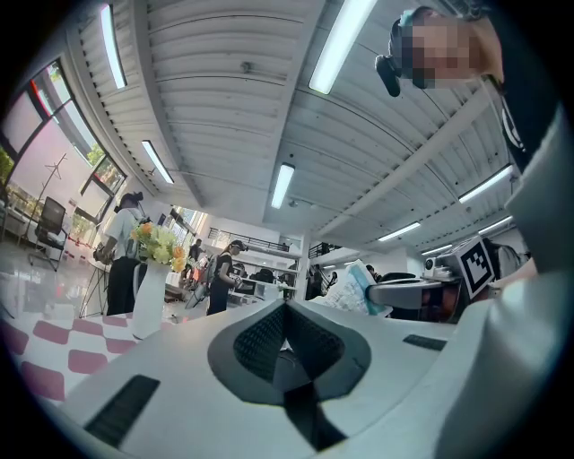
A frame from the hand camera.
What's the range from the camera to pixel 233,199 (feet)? 11.5
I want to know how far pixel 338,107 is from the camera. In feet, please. 4.1
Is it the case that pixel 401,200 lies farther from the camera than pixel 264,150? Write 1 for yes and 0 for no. 1
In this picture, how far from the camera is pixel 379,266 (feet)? 15.9
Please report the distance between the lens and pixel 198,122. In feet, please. 5.1
